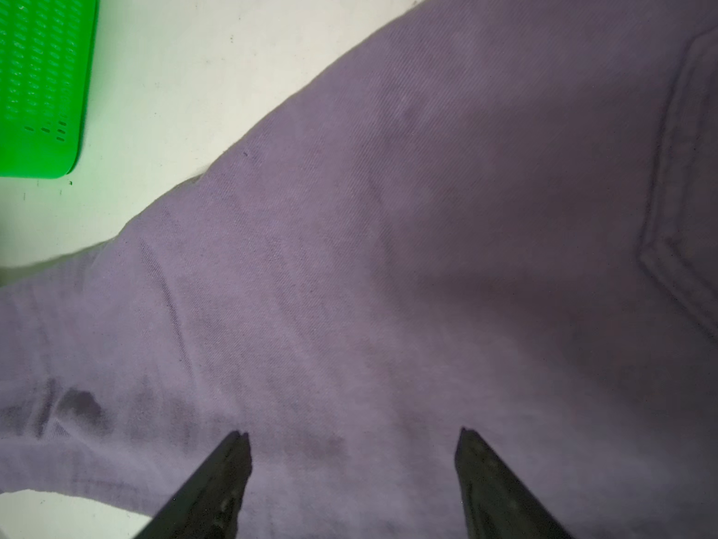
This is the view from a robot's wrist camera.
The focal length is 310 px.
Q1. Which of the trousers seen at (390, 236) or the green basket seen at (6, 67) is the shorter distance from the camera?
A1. the trousers

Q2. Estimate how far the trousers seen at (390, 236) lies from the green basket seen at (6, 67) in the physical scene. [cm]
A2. about 35.4 centimeters

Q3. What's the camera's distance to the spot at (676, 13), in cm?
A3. about 12.0 centimeters

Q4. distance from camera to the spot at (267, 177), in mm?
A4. about 193 millimeters

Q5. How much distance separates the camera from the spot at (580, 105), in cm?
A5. about 13.2 centimeters

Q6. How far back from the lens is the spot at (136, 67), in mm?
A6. about 280 millimeters

